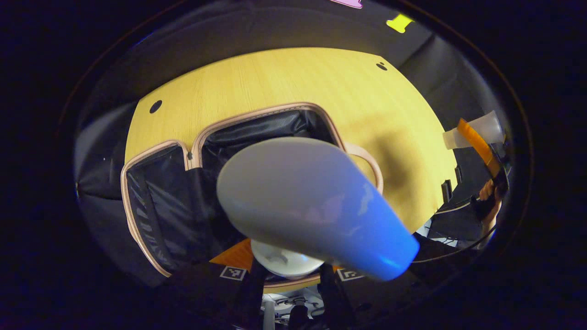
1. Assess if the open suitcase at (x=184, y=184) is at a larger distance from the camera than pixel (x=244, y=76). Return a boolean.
False
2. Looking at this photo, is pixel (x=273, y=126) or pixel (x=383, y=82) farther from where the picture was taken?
pixel (x=383, y=82)
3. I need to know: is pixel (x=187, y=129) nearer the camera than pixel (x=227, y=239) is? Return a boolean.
False
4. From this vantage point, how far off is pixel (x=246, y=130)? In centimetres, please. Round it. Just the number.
23
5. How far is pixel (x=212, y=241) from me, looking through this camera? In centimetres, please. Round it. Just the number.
18
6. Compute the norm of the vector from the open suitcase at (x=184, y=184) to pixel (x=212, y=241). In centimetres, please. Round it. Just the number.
11
